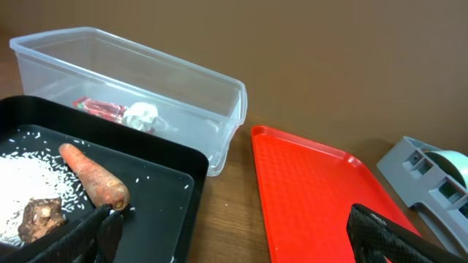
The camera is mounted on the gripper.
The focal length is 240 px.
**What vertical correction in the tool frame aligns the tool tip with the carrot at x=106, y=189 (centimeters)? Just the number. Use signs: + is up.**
-8.8

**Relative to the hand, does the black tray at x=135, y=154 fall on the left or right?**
left

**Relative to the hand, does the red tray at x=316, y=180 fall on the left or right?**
right

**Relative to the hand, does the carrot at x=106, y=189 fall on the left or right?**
left

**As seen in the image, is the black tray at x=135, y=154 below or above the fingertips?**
Above

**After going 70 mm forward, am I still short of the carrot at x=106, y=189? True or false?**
True

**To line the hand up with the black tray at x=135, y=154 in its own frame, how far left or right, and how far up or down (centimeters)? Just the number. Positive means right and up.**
[-14.3, -10.8]

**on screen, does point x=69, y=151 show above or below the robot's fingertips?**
Above

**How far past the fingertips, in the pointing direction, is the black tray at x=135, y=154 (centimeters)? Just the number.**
22.3

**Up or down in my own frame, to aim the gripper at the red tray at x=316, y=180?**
down

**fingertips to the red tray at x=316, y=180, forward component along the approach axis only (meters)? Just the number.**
0.308

